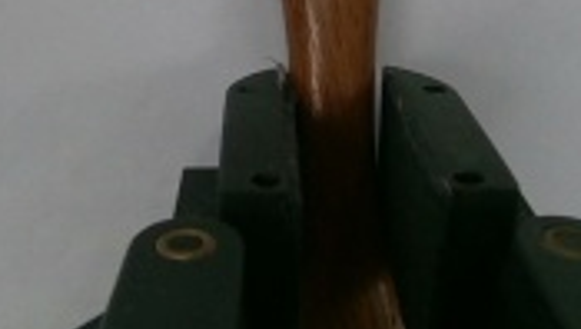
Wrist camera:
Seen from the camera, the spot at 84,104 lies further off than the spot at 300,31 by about 25 millimetres.
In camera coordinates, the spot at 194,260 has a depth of 70 millimetres.
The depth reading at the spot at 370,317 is 97 millimetres.
